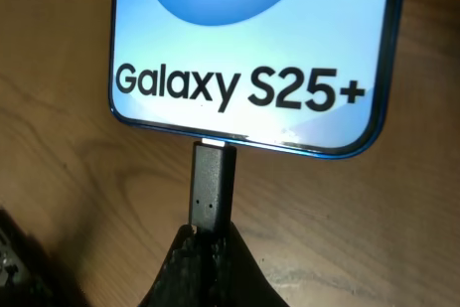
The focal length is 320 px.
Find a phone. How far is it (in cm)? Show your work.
Location: (253, 35)
Opposite edges: (112, 46), (393, 57)
Apparent size = √((393 − 112)² + (57 − 46)²) = 281 px
True size ≈ 7.2 cm
Distance from the camera = focal length × true size ÷ apparent size = 320 × 7.2 ÷ 281 = 8.2 cm
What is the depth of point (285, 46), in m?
0.073
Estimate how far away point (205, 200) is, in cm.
8.6
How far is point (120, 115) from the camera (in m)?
0.095
